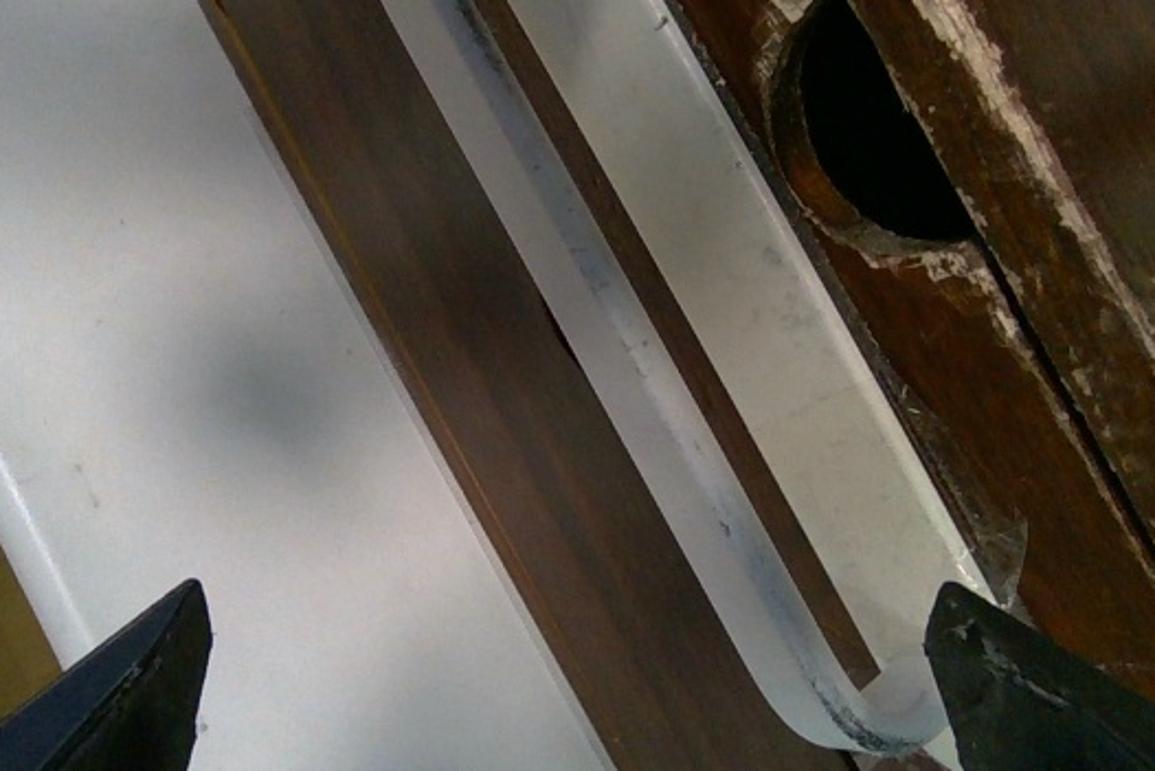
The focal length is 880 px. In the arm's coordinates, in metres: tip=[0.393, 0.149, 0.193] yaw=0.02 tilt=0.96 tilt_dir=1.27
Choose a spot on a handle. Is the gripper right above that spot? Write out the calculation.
Handle: at (657, 376)
Going straight down, the gripper lands at: (247, 689)
Gap right in the image ≈ 0.026 m
Gap up in the image ≈ 0.037 m
Image right, in the arm's axes = (cos(yaw), sin(yaw)) = (cos(0.02), sin(0.02)) = (1.000, 0.020)
Image up, in the arm's axes = (-sin(yaw), cos(yaw)) = (-0.020, 1.000)
Move = gap right × image right + gap up × image up = 0.026 × (1.000, 0.020) + 0.037 × (-0.020, 1.000) = (0.025, 0.038) m
Target = tip + move = (0.393, 0.149) + (0.025, 0.038) = (0.418, 0.187) m
Distance to move = √(0.025² + 0.038²) = 0.045 m
Lined up (within 0.02 m)? 0.045 ≥ 0.02, so no
